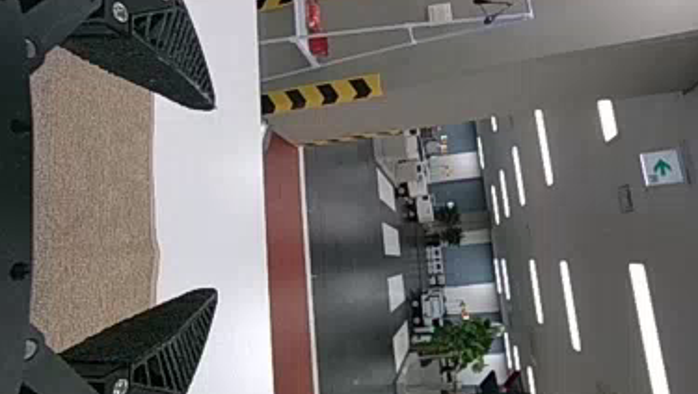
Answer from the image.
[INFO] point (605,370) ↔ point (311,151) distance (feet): 14.1
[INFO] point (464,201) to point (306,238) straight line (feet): 25.8
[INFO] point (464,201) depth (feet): 34.2
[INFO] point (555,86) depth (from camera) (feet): 7.7
